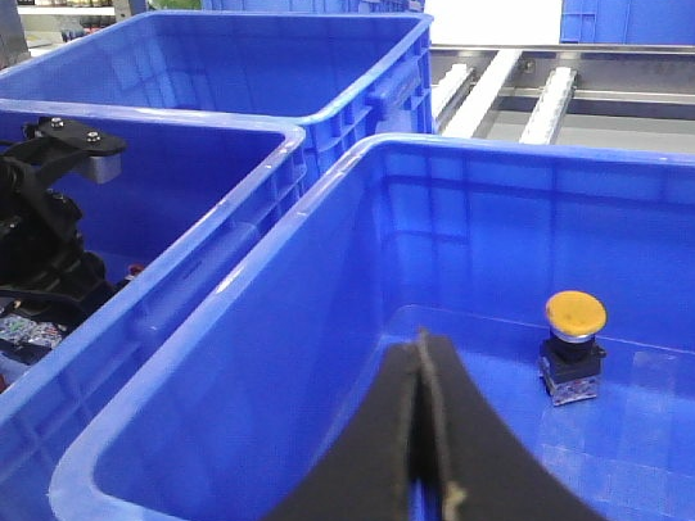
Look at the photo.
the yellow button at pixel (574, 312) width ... 4 centimeters
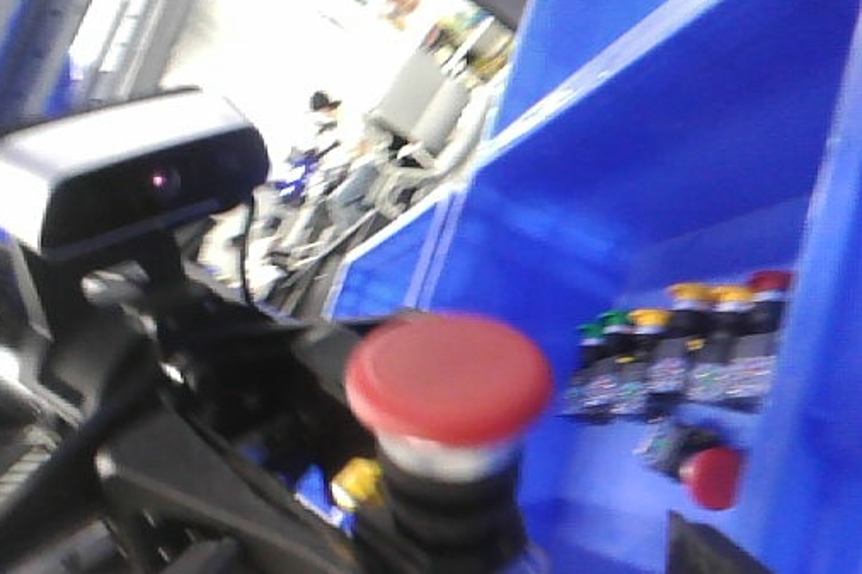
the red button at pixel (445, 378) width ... 4 centimeters
